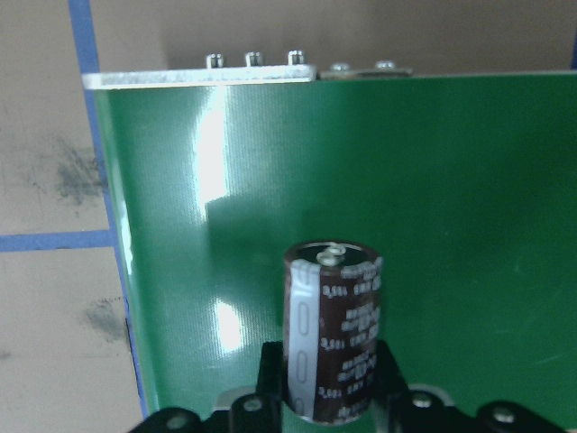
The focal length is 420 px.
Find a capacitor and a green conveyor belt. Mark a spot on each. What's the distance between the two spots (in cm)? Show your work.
Capacitor: at (333, 329), depth: about 12.1 cm
Green conveyor belt: at (432, 179), depth: about 15.8 cm
Difference across the image: about 6.2 cm
Depth difference = 15.8 - 12.1 = 3.7 cm
Total distance = sqrt(difference across the image^2 + depth difference^2) = sqrt(6.2^2 + 3.7^2) = 7.2 cm
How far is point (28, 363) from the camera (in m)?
0.263
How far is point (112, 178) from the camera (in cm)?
15.8
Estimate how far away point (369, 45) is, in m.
0.203
